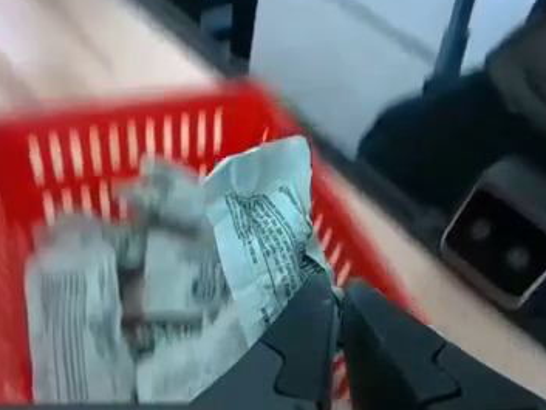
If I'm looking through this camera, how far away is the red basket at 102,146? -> 0.19 meters
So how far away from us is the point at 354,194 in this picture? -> 0.26 meters
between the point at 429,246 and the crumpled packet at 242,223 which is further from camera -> the point at 429,246
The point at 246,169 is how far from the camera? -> 0.12 meters
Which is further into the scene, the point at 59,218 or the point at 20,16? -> the point at 20,16
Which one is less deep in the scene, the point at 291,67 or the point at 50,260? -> the point at 50,260
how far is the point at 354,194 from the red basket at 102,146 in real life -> 0.12 meters
